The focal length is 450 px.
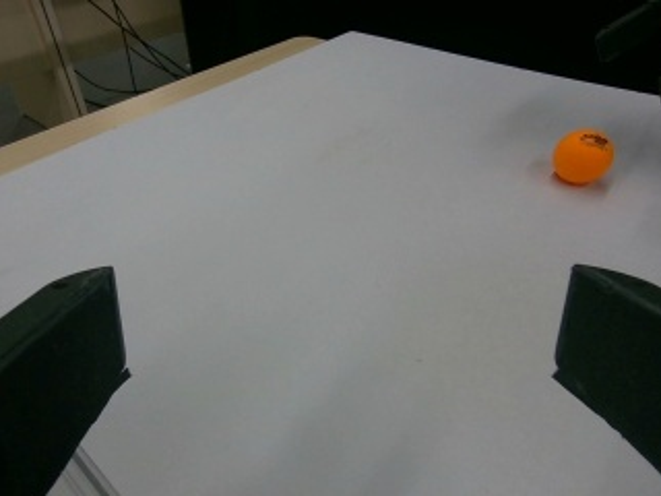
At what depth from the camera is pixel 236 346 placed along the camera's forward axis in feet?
0.787

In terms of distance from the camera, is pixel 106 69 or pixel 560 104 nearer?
pixel 560 104

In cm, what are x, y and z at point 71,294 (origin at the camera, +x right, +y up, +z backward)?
(-4.4, -0.8, -7.2)

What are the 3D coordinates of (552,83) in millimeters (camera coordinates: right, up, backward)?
(268, 199, -558)

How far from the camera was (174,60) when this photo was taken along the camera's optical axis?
142.6 cm

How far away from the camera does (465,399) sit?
0.734ft

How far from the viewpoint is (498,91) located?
0.534 meters

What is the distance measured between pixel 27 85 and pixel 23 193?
4.127 ft

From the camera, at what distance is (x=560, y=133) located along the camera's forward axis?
1.489ft

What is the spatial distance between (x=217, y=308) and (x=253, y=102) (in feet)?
0.980

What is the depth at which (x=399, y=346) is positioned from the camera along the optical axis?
246mm

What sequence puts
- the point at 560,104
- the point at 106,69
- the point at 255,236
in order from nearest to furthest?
the point at 255,236, the point at 560,104, the point at 106,69

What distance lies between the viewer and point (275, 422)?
20.9 cm

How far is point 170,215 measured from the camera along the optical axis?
0.325 metres

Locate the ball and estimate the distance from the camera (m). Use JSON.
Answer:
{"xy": [583, 156], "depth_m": 0.356}

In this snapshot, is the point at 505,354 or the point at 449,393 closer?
the point at 449,393

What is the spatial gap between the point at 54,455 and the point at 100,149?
0.389m

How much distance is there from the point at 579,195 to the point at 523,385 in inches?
8.09
